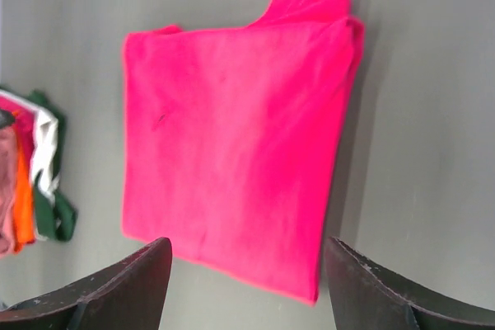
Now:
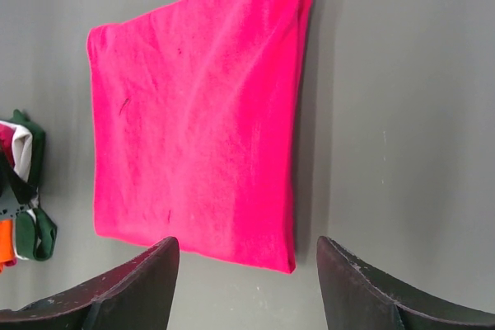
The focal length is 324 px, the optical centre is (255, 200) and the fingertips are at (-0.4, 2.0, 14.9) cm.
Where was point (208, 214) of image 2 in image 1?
[244, 243]
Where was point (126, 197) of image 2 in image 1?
[158, 208]
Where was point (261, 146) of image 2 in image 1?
[300, 193]
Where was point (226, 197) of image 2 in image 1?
[263, 233]
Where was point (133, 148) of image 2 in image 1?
[168, 164]
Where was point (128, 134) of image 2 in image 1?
[163, 148]
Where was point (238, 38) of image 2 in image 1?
[287, 85]
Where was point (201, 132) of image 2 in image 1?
[241, 164]
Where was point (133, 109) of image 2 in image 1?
[170, 125]
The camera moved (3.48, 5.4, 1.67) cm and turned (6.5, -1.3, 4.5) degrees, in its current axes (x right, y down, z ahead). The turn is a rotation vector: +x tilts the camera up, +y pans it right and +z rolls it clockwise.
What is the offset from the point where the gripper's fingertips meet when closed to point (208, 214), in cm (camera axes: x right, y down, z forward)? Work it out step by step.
Match in image 1: (244, 243)
Lens distortion: small
With the camera's turn undone = (244, 243) rotated by (-6.5, 1.3, -4.5) degrees = (256, 282)
Disparity in y = 282 - 214 = 68 px
Pixels from centre = 282 - 200 = 82 px
Depth = (focal length * move down - pixels from centre * move ahead) / disparity = (324 * 5.4 - 82 * 1.67) / 68 = (1749.6 - 136.94) / 68 = 1612.66 / 68 = 23.7 cm
Right of the camera = (x - centre x) * depth / focal length = (208 - 255) * 23.7 / 324 = -3.4 cm
Down from the camera = (y - centre y) * depth / focal length = (214 - 200) * 23.7 / 324 = 1.0 cm
From the fingertips = (right, down, depth) - fingertips = (-3.4, 1.0, 23.7) - (-0.4, 2.0, 14.9) = (-3.0, -1.0, 8.8) cm
Would the fingertips close on that exact spot? no
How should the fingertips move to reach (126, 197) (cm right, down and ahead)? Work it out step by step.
Match in image 1: (158, 208)
Lens distortion: small
With the camera's turn undone = (158, 208) rotated by (-6.5, 1.3, -4.5) degrees = (167, 252)
Disparity in y = 252 - 197 = 55 px
Pixels from centre = 252 - 200 = 52 px
Depth = (focal length * move down - pixels from centre * move ahead) / disparity = (324 * 5.4 - 52 * 1.67) / 55 = (1749.6 - 86.84) / 55 = 1662.76 / 55 = 30.2 cm
Right of the camera = (x - centre x) * depth / focal length = (126 - 255) * 30.2 / 324 = -12.0 cm
Down from the camera = (y - centre y) * depth / focal length = (197 - 200) * 30.2 / 324 = -0.3 cm
From the fingertips = (right, down, depth) - fingertips = (-12.0, -0.3, 30.2) - (-0.4, 2.0, 14.9) = (-11.6, -2.3, 15.3) cm
Would the fingertips close on that exact spot? no
